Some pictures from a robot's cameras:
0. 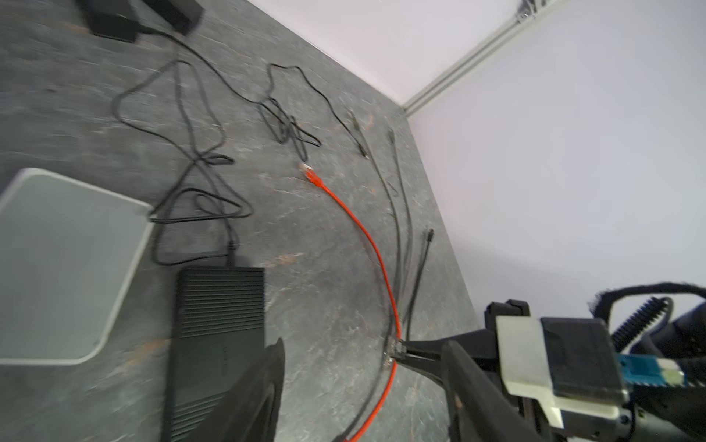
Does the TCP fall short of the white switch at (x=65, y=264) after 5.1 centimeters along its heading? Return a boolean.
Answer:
true
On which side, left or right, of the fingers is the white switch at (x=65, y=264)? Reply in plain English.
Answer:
Horizontally, the white switch at (x=65, y=264) is offset from the gripper to the left.
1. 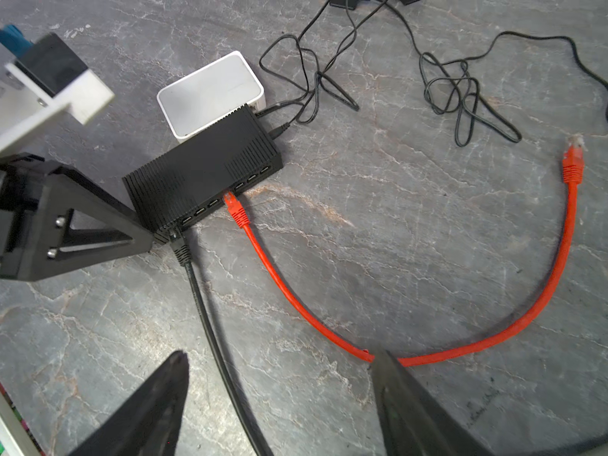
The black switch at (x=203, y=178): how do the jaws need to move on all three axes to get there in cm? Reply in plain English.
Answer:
I can touch the black switch at (x=203, y=178) with my fingertips by moving 6.9 centimeters to the left, 1.2 centimeters up and 16.8 centimeters forward.
